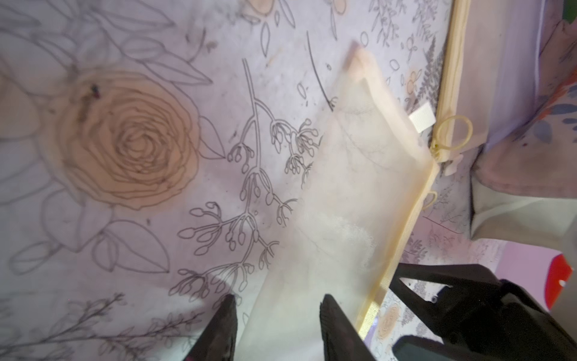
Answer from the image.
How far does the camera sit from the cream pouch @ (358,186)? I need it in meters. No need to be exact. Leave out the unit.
0.13
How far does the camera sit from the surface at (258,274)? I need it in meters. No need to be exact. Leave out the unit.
0.10
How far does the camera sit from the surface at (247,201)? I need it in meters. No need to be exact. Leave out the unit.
0.09
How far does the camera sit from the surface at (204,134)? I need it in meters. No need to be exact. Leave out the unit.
0.07
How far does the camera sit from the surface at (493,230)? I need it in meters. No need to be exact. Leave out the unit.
0.29
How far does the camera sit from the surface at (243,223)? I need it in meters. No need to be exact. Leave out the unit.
0.09
